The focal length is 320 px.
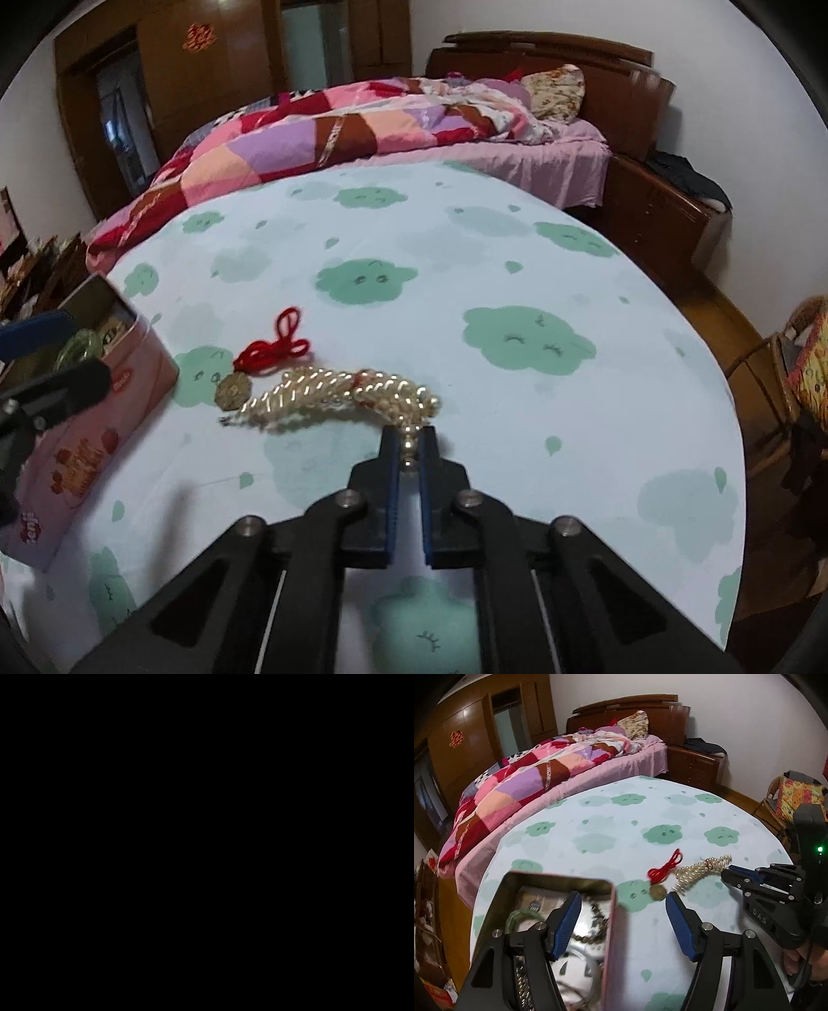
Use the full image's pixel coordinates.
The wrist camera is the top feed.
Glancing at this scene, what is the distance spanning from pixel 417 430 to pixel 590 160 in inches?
55.70

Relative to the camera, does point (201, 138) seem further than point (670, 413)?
Yes

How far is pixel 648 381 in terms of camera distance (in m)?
0.136

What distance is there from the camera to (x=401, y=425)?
0.411ft

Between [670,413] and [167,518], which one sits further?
[670,413]

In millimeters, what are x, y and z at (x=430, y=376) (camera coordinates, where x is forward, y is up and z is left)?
(152, -19, -8)

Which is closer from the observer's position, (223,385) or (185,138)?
(223,385)

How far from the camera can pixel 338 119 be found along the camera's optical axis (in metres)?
0.789

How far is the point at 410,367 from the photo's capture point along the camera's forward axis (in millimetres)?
157

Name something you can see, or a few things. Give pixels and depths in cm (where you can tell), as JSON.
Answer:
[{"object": "looped red cord", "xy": [272, 350]}, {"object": "round table", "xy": [519, 248], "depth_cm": 21.7}, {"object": "pearl necklace", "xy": [335, 393]}, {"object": "bronze coin charm", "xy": [232, 390], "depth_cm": 15.1}]

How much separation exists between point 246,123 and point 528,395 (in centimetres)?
120.1

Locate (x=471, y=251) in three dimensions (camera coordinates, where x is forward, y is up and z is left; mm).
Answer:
(216, 60, -40)

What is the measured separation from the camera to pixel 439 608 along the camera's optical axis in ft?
0.270

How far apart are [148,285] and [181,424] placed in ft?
0.590

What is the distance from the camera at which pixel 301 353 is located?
16.1cm

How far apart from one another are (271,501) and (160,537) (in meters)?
0.067

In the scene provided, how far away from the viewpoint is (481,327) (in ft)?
0.561

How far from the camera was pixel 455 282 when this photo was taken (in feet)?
0.643
